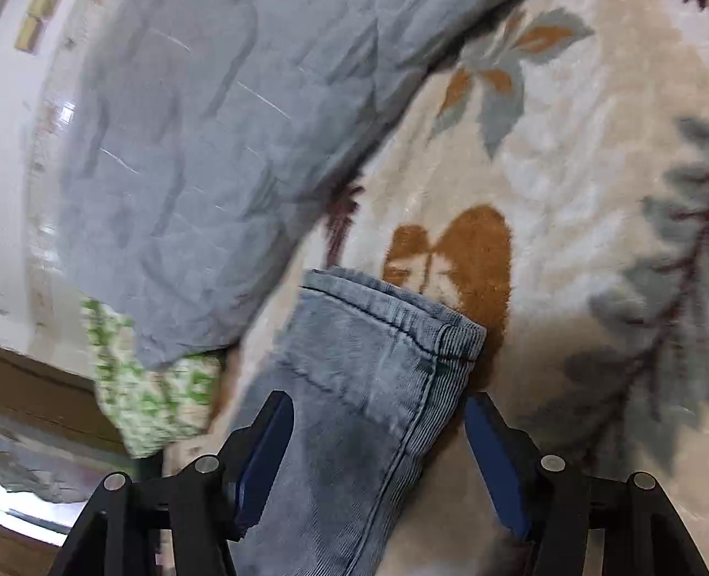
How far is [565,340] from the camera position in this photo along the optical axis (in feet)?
0.335

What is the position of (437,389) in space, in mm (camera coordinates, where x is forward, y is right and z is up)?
(126, 33, -40)

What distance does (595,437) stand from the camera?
81mm

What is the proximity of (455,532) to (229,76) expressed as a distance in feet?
1.053

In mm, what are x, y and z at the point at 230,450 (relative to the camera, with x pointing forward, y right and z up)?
(80, -34, -43)

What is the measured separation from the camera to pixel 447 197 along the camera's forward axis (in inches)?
6.92

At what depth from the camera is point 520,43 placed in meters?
0.160

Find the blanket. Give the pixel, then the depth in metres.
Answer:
[617, 206], 0.096 metres

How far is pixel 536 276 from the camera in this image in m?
0.120

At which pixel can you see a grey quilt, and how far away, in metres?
[216,96], 0.227 metres

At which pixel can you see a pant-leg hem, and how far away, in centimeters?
[370,337], 15.1 centimeters

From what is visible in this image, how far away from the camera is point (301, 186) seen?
0.862 feet

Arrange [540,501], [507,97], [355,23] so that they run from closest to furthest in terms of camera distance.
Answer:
[540,501] → [507,97] → [355,23]

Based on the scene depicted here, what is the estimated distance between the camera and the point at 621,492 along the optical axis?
2.14 inches

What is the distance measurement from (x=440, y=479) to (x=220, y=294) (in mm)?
268

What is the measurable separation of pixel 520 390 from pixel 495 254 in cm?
6.1

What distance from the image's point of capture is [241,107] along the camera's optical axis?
230mm

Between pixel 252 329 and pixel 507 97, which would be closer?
pixel 507 97

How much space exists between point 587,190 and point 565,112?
0.163 ft

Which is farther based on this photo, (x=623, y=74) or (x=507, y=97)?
(x=507, y=97)
